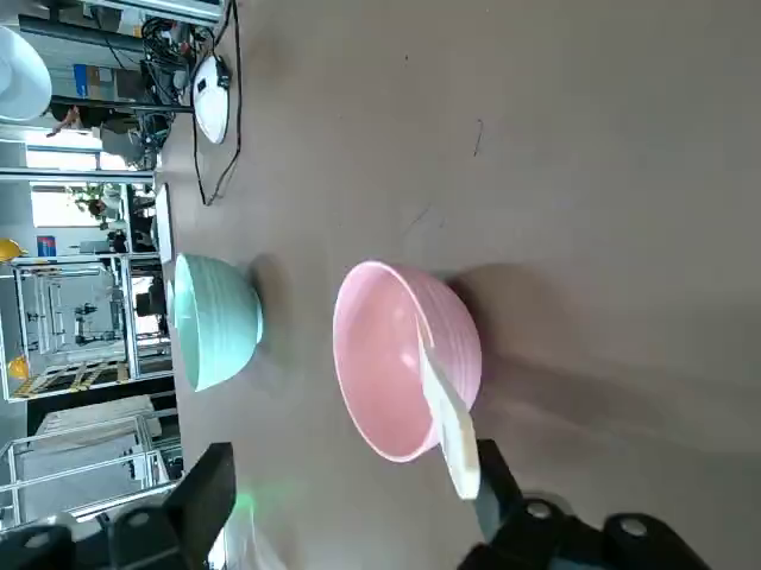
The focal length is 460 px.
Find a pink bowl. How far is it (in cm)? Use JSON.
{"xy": [382, 297], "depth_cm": 31.6}
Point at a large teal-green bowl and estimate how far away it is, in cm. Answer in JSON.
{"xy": [218, 308], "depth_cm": 59.7}
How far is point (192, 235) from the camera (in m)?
1.110
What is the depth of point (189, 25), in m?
0.901
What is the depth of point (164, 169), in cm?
142.7
